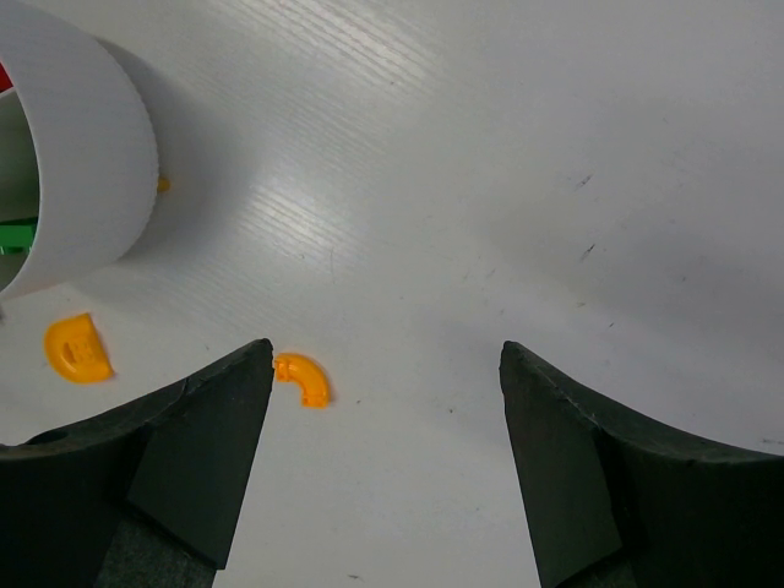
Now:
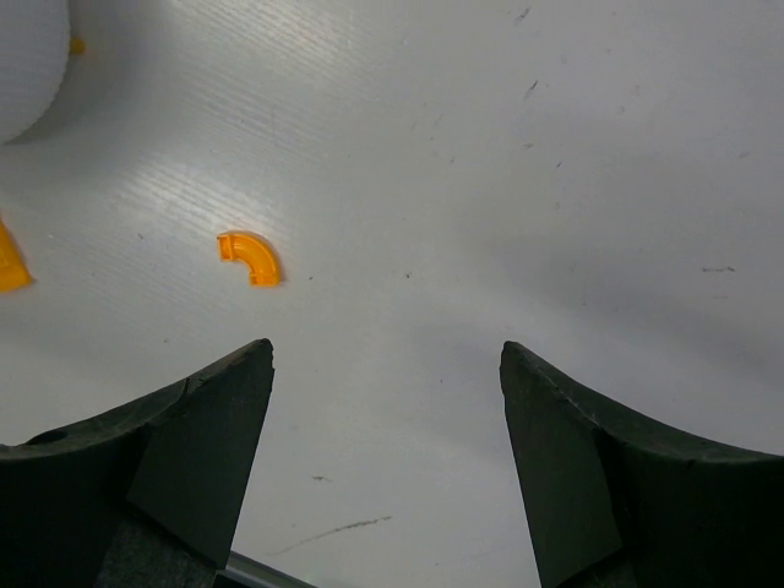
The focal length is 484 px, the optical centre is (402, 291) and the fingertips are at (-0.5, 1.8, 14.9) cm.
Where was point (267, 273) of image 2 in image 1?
[318, 396]
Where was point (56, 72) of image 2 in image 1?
[146, 207]
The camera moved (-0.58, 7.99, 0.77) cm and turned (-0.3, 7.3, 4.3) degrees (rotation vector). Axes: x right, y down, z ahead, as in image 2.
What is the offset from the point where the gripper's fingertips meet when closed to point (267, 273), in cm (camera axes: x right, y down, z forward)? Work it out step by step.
Match in image 1: (318, 396)
Lens distortion: small
Without the rotation = (318, 396) rotated by (0.3, -7.3, -4.3) degrees = (261, 405)
Disparity in y = 405 - 273 = 132 px
Pixels from centre = 405 - 291 = 114 px
Depth = (focal length * move down - pixels from centre * move ahead) / disparity = (484 * 7.99 - 114 * 0.77) / 132 = (3867.16 - 87.78) / 132 = 3779.38 / 132 = 28.6 cm
Right of the camera = (x - centre x) * depth / focal length = (267 - 402) * 28.6 / 484 = -8.0 cm
Down from the camera = (y - centre y) * depth / focal length = (273 - 291) * 28.6 / 484 = -1.1 cm
From the fingertips = (right, down, depth) - fingertips = (-8.0, -1.1, 28.6) - (-0.5, 1.8, 14.9) = (-7.5, -2.9, 13.7) cm
Would the fingertips close on that exact spot? no
